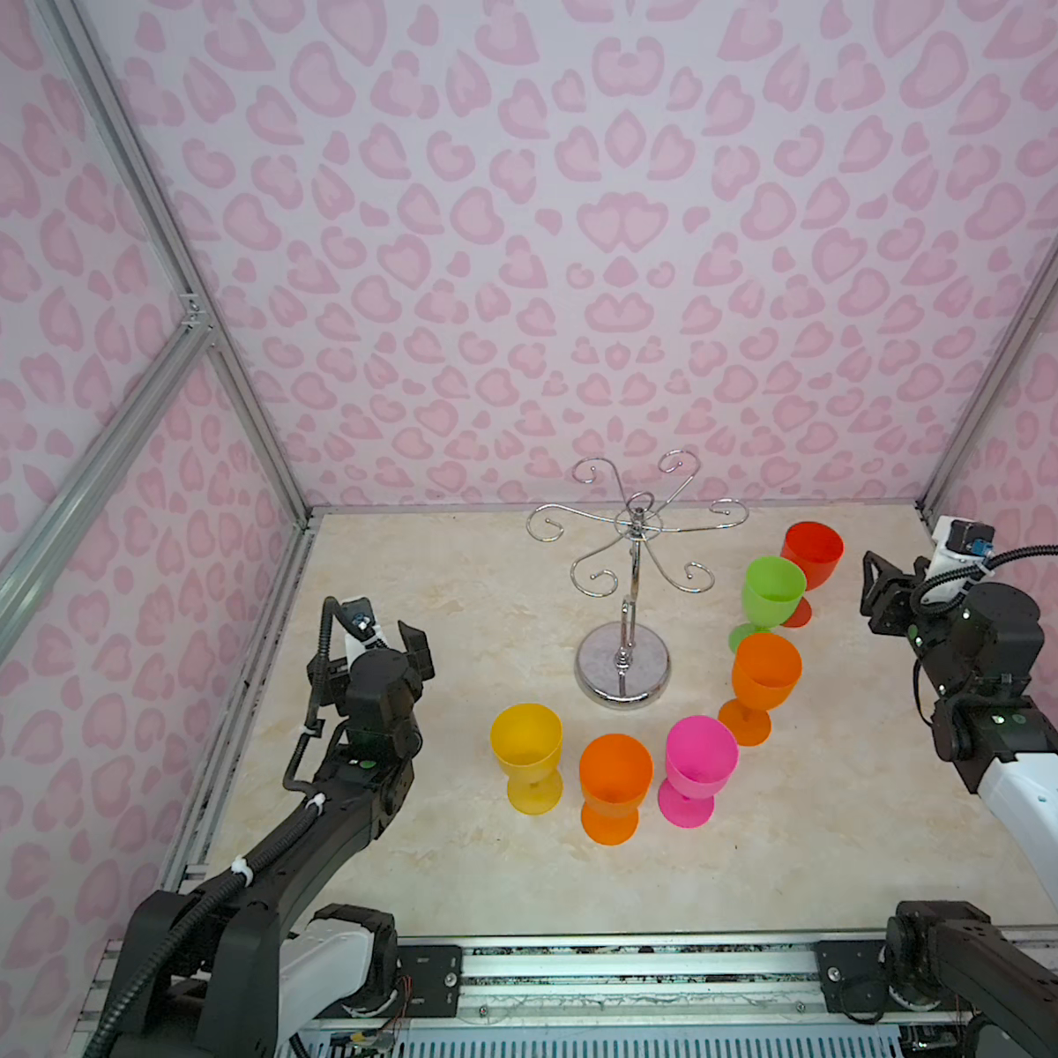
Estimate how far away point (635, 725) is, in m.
0.959
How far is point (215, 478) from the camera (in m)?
1.011
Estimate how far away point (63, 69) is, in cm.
70.9
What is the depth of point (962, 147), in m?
0.819
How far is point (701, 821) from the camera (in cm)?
87.2
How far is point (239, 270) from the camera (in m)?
0.914
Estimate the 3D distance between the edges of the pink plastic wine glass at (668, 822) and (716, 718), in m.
0.189
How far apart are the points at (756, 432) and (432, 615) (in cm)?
63.6
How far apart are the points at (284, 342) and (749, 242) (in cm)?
70.0
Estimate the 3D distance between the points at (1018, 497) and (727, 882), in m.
0.742
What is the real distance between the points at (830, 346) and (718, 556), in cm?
38.1
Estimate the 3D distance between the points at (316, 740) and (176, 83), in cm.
76.2
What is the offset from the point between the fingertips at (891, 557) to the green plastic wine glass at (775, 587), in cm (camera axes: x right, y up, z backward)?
-8.1, -4.2, -19.0
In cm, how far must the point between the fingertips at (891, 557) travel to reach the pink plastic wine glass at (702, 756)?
32.4
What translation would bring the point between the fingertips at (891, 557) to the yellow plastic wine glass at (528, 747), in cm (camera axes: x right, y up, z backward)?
-43.3, -23.9, -5.4
